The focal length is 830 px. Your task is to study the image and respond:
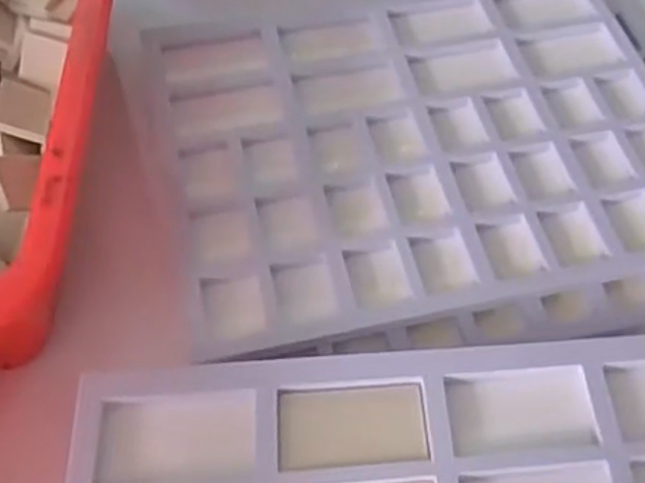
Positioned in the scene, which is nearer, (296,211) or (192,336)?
(192,336)

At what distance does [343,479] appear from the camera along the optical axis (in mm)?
484

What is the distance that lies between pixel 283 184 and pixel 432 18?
0.229 metres

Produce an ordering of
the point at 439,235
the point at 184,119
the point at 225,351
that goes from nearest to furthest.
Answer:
1. the point at 225,351
2. the point at 439,235
3. the point at 184,119

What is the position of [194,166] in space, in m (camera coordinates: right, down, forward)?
(-0.099, -0.059, 0.664)

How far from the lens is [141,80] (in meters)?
0.734

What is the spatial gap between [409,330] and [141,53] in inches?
13.95

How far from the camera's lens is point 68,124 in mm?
533

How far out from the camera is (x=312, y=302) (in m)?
0.587

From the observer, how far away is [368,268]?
1.974 ft

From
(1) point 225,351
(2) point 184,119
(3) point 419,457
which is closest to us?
(3) point 419,457

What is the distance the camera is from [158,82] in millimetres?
723

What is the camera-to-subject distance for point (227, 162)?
664 millimetres

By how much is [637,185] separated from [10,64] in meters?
0.489

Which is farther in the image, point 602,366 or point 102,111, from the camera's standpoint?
point 102,111

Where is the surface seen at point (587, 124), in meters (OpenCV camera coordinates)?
(0.222, -0.098, 0.678)

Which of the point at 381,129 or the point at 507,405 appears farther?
the point at 381,129

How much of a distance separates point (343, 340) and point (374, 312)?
0.030 metres

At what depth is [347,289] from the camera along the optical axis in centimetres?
59.1

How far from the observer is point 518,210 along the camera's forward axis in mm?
626

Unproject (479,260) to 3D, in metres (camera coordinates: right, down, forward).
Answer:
(0.116, 0.014, 0.603)

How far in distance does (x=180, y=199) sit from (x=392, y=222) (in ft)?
0.537

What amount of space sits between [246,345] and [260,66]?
0.895 feet
